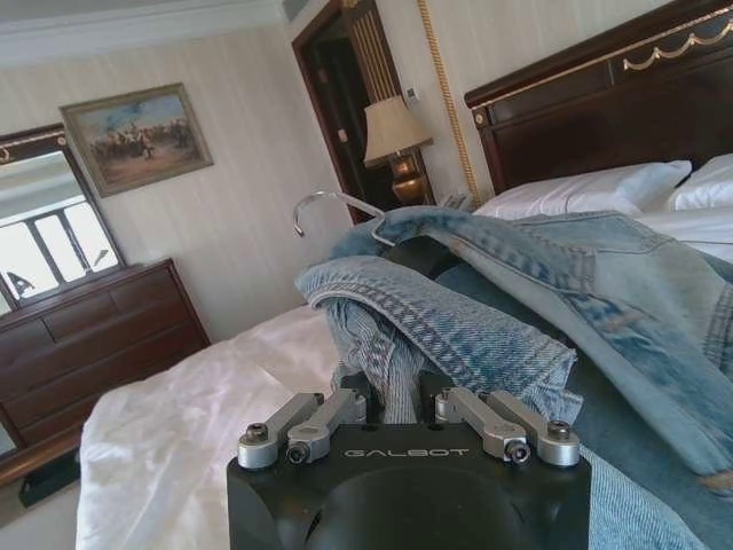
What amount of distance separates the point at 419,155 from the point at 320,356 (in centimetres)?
195.5

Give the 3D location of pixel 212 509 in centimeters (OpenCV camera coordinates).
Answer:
(-24.3, 35.8, 70.6)

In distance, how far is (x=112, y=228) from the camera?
118.63 inches

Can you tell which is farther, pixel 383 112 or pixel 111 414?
pixel 383 112

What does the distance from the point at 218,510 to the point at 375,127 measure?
223.0 centimetres

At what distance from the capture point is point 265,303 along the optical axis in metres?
3.59

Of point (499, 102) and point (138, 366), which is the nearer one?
point (499, 102)

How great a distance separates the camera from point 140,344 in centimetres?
273.1

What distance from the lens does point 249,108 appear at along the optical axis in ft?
11.25

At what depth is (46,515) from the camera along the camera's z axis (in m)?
1.21

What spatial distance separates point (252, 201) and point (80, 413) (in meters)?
1.82

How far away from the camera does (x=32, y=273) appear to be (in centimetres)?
277.8

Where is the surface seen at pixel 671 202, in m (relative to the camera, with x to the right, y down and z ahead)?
(0.885, -0.232, 1.296)

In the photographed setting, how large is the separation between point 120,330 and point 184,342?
37.4 centimetres

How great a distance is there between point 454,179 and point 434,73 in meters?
0.59

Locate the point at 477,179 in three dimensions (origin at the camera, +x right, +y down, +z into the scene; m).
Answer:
(0.612, -0.571, 2.506)

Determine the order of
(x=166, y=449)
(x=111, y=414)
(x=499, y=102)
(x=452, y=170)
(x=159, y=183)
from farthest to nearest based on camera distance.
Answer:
1. (x=159, y=183)
2. (x=452, y=170)
3. (x=499, y=102)
4. (x=111, y=414)
5. (x=166, y=449)

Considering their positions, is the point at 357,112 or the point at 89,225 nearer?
the point at 89,225

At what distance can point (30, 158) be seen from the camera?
2.74 metres

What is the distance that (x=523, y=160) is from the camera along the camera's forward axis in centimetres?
219.4

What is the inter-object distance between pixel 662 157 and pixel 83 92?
3.26 meters

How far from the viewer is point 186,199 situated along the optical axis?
3.24m

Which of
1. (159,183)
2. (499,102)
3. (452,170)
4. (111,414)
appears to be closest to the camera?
(111,414)
